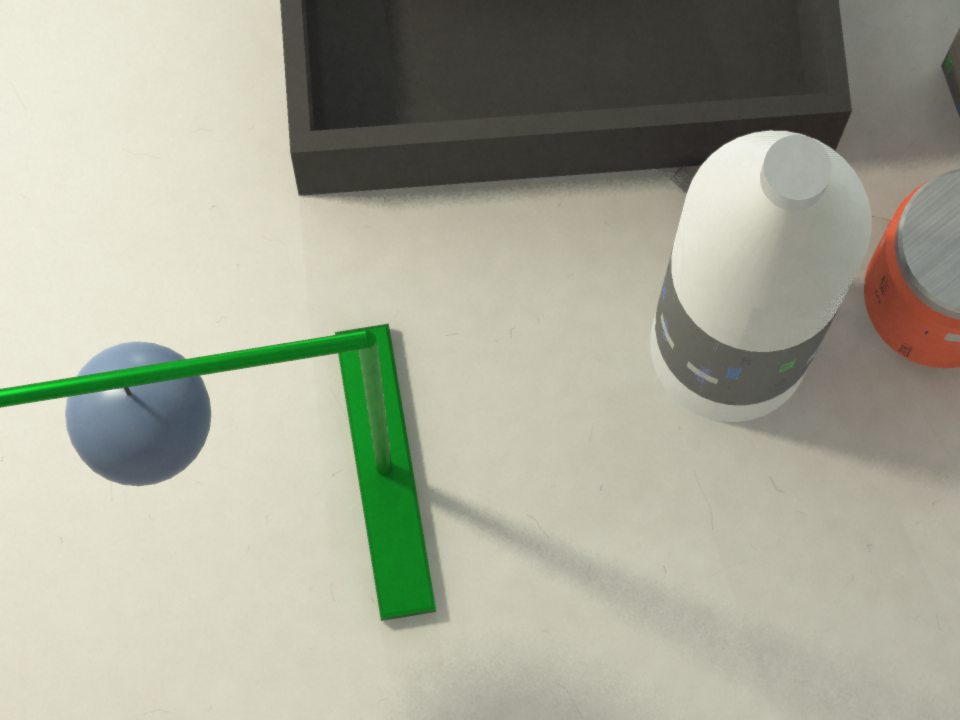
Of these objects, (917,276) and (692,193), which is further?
(917,276)

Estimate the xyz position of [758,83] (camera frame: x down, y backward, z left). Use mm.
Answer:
(-156, -1523, -157)

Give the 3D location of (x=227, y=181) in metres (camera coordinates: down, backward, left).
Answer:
(-0.100, -1.511, 0.141)

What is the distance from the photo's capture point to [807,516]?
146.6cm

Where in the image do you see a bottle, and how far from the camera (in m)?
(757, 273), 1.238 m

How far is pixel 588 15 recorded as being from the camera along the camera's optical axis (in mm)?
1532

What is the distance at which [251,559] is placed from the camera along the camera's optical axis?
145.9 centimetres

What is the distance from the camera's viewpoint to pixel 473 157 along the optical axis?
1.467m

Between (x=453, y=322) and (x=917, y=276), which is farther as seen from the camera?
(x=453, y=322)

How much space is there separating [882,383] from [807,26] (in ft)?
0.663

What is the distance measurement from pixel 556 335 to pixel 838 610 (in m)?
0.214

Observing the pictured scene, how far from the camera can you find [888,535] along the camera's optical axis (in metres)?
1.464

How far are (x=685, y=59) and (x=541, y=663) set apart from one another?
1.152 ft

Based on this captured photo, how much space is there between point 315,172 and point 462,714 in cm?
30.3

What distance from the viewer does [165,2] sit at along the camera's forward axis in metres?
1.536

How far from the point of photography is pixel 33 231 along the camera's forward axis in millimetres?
1503

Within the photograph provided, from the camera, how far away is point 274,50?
5.019 feet
